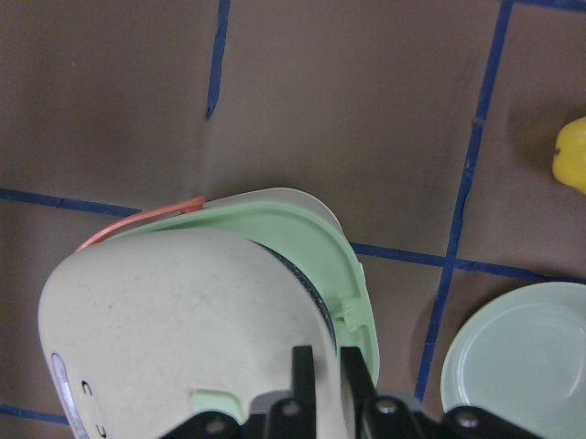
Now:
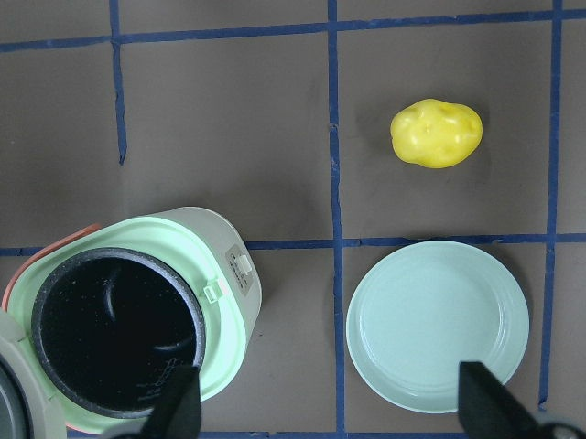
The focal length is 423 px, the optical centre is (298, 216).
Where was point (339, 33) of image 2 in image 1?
[515, 5]
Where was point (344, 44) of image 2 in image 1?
[518, 21]
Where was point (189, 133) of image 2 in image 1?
[300, 96]
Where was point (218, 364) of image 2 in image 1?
hidden
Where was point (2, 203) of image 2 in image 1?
[49, 138]
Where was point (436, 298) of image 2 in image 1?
[551, 347]
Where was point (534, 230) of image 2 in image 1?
out of view
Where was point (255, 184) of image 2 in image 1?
[367, 174]
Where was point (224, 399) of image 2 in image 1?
hidden
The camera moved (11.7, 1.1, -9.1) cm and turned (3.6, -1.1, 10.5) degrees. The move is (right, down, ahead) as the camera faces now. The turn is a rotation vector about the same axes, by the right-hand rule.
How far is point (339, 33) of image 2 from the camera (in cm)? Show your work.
Match in image 1: (515, 5)
Lens distortion: small
Without the rotation = (515, 5) rotated by (-3.6, 1.1, -10.5) degrees = (479, 0)
Parallax in x = 479 - 339 = 140 px
Pixels from centre = 479 - 298 = 181 px
Depth = (focal length * move right - pixels from centre * move ahead) / parallax = (423 * 11.7 - 181 * (-9.1)) / 140 = (4949.1 - (-1647.1)) / 140 = 6596.2 / 140 = 47.1 cm
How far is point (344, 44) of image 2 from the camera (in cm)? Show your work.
Match in image 1: (518, 21)
Lens distortion: small
Without the rotation = (518, 21) rotated by (-3.6, 1.1, -10.5) degrees = (486, 14)
Parallax in x = 486 - 344 = 142 px
Pixels from centre = 486 - 298 = 188 px
Depth = (focal length * move right - pixels from centre * move ahead) / parallax = (423 * 11.7 - 188 * (-9.1)) / 142 = (4949.1 - (-1710.8)) / 142 = 6659.9 / 142 = 46.9 cm
